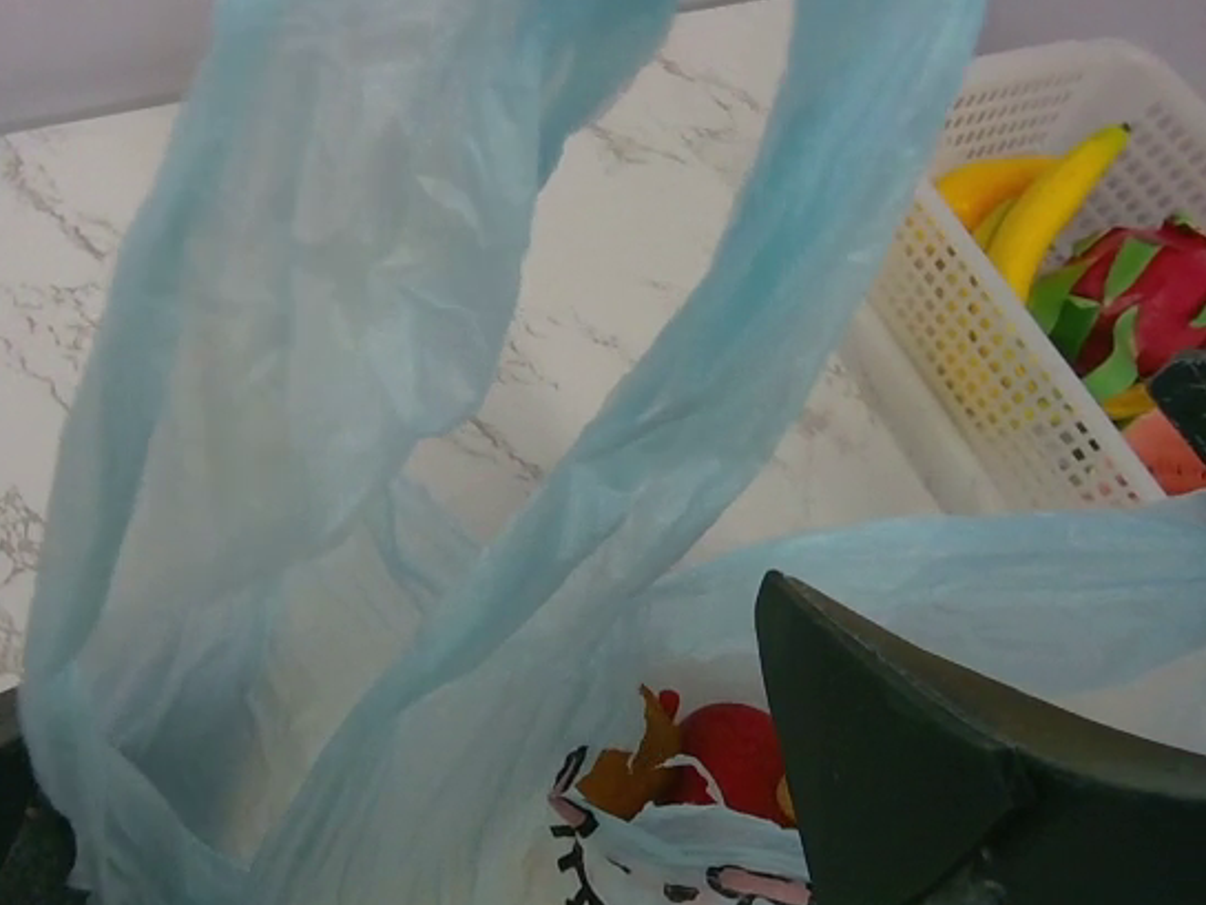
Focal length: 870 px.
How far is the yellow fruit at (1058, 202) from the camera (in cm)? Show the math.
Physical span ≈ 3.0 cm
Edge pixels: (1029, 184), (1076, 214)
Span in the image = √((1076 − 1029)² + (214 − 184)²) = 56 px
Depth = focal length × physical span ÷ span in the image = 870 × 3.0 ÷ 56 = 46.6 cm
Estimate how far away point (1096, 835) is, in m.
0.06
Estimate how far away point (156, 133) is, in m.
0.51
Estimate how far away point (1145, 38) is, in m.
0.57
